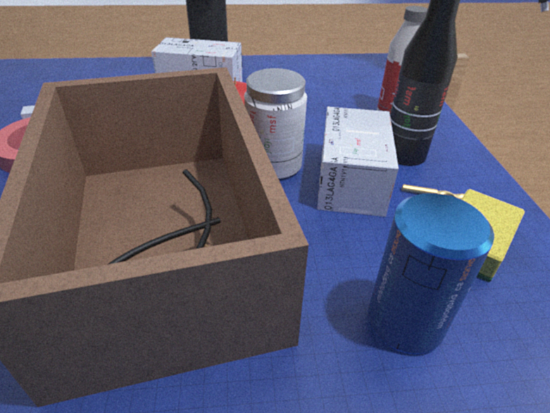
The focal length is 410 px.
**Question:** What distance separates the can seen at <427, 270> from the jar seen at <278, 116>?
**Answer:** ~25.0 centimetres

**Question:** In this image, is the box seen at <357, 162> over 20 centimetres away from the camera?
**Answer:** yes

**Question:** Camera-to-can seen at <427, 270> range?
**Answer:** 27.3 centimetres.

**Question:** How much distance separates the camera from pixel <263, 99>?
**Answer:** About 44.6 centimetres.

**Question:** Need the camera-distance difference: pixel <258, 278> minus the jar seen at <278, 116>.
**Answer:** Approximately -18.2 centimetres.

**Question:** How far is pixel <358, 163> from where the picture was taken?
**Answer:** About 42.9 centimetres from the camera.

